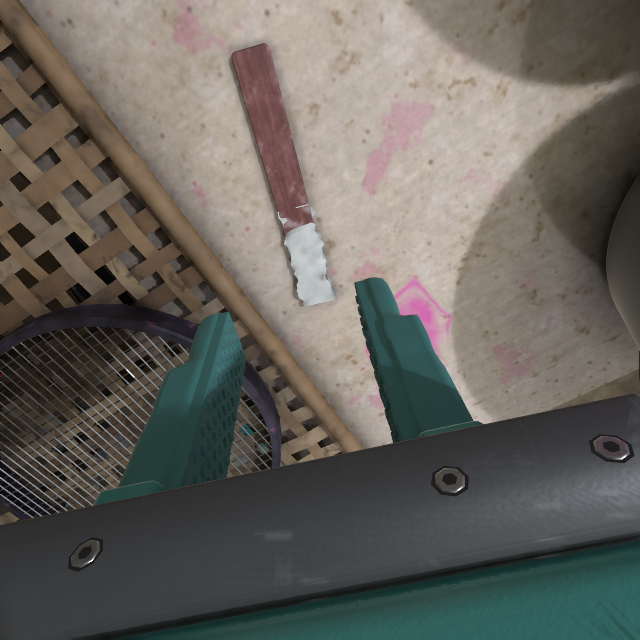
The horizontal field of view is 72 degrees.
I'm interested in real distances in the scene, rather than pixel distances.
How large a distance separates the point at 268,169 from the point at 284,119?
0.130 ft

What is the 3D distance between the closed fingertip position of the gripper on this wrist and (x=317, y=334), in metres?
0.283

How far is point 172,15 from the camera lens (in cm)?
31.2

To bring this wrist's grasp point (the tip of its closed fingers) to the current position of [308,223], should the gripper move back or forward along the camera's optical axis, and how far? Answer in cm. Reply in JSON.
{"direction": "forward", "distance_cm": 22.6}

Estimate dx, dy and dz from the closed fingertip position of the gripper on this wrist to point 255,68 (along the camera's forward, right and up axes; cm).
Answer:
(17.2, -4.0, 18.6)

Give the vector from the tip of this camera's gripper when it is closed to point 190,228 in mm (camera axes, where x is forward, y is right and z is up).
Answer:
(201, -96, 74)

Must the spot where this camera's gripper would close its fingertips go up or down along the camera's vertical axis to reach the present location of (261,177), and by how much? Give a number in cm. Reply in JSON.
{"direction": "up", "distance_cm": 11.9}

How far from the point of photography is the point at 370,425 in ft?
1.608

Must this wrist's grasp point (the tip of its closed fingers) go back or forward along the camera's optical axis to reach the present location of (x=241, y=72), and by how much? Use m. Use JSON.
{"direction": "forward", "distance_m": 0.172}

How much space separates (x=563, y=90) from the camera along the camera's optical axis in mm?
346

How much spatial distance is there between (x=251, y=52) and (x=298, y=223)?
13.0 cm

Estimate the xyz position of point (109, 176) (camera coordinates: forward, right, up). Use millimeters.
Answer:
(359, -172, 117)

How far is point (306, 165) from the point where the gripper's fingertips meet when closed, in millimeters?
246

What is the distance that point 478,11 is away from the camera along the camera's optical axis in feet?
1.048

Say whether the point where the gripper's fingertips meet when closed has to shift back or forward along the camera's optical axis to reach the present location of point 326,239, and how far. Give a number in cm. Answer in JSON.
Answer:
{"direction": "forward", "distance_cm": 23.9}

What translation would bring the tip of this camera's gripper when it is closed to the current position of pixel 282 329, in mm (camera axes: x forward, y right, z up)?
(278, -29, -9)

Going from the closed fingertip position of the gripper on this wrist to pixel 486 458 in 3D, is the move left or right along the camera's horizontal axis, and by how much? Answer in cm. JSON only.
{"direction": "right", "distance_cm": 3.0}

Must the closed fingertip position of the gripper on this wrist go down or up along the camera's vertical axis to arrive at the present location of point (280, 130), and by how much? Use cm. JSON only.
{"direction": "up", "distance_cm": 14.9}

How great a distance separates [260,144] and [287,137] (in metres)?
0.022

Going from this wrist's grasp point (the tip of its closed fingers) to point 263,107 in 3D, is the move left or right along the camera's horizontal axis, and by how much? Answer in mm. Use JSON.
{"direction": "left", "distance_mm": 36}
